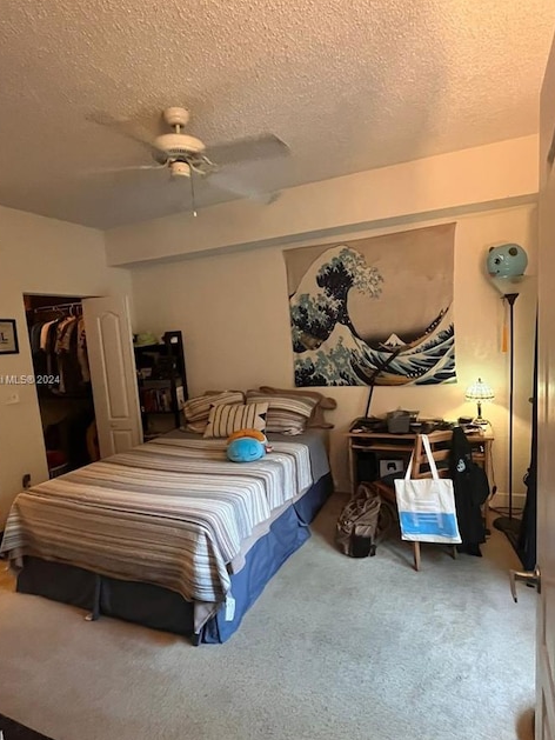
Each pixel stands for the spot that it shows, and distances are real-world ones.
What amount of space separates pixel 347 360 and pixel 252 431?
3.69ft

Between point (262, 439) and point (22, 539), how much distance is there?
164 centimetres

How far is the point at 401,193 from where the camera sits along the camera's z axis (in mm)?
3309

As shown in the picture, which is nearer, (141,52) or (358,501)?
(141,52)

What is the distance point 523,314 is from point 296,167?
201 cm

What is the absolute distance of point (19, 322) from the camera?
3662 mm

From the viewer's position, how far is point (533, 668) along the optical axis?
188 cm

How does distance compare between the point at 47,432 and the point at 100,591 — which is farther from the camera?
the point at 47,432

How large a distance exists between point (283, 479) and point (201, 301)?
222 centimetres

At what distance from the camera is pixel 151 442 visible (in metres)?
3.77

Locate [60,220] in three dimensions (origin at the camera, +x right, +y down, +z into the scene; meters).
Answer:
(-1.97, -1.36, 4.08)

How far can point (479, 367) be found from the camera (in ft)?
11.4

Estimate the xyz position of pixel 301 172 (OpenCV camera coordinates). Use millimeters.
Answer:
(183, -1478, 3340)

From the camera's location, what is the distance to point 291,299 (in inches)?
159

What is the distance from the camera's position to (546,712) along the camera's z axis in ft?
2.89

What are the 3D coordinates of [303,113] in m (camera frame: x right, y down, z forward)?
(0.15, -1.40, 2.44)

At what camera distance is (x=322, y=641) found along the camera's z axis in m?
2.15

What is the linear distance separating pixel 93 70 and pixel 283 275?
2.32 meters

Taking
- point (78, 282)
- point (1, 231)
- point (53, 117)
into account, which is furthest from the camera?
point (78, 282)

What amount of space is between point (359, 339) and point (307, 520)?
61.7 inches

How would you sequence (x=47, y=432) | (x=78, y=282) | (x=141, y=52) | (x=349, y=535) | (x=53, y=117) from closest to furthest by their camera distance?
(x=141, y=52)
(x=53, y=117)
(x=349, y=535)
(x=78, y=282)
(x=47, y=432)

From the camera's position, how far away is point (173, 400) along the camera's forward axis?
14.9ft
